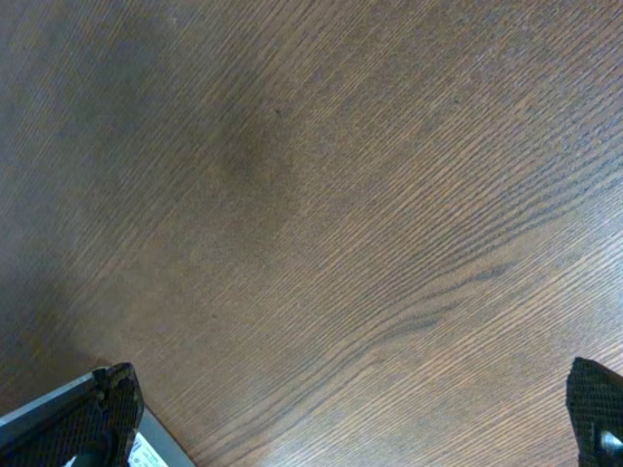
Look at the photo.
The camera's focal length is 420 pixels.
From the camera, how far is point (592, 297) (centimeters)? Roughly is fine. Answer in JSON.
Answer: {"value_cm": 22}
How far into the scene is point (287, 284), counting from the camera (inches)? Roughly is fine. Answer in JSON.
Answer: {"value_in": 11}
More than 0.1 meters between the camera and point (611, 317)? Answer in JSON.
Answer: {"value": true}
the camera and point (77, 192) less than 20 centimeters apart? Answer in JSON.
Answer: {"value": false}
